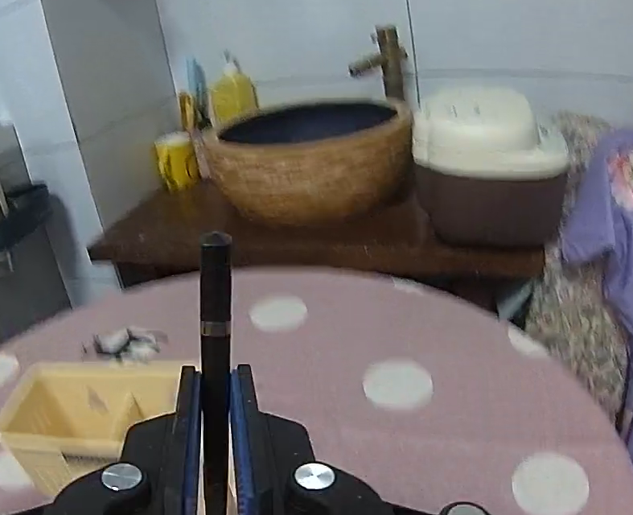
Query: Can you tell if point (332, 220) is more than 1100 millimetres away from the camera?
Result: nope
Query: Depth of point (314, 73) from the viewer?
Result: I'd say 1085 millimetres.
Query: Need to know how much deeper point (298, 12) is than point (266, 511).
Result: Depth difference is 948 millimetres.
Query: Give the depth of point (71, 112) relative to the camera.
Result: That's 815 millimetres.
Query: Identify whichever of point (20, 369) and point (318, 154) lies farther from the camera.
Result: Point (318, 154).
Query: Determine the distance from point (314, 73) to point (266, 511).
Result: I get 1114 millimetres.
